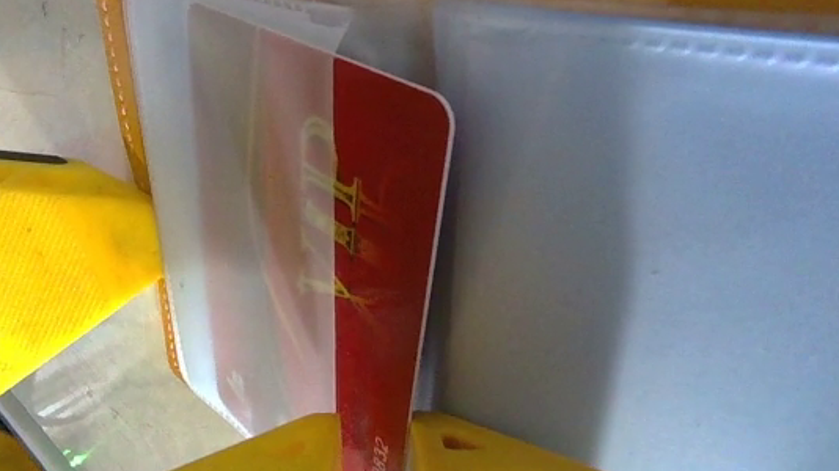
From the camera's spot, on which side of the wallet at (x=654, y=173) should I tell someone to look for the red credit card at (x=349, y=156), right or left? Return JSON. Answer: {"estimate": "left"}
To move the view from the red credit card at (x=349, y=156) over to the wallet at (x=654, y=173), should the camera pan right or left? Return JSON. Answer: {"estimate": "right"}
